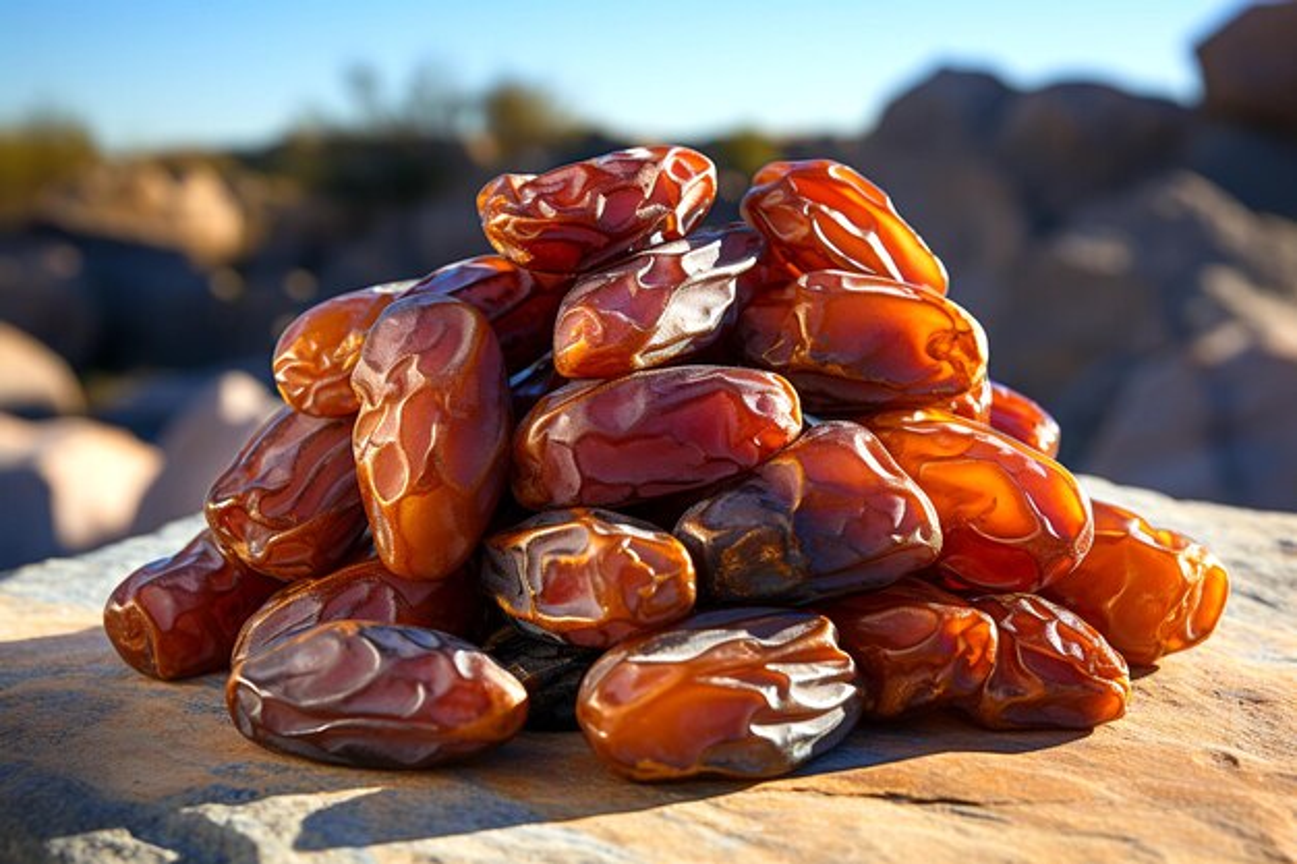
is the wrinkled date fruit located at [376, 697] over 40 millimeters wide
Answer yes or no. no
Next: overall length of the pile of dates. [mm] At its longest, the pile of dates measures roughly 165 millimeters.
What's the distance to the pile of dates from the camera position, in mm? The image puts the pile of dates at a depth of 354 millimeters.
Give the depth of the wrinkled date fruit located at [376, 697] relative to the camera. [mm] The z-distance from the camera to the wrinkled date fruit located at [376, 697] is 329 millimeters.
How long is the wrinkled date fruit located at [376, 697] please, in mm? The true length of the wrinkled date fruit located at [376, 697], not its pixel size, is 42 millimeters.
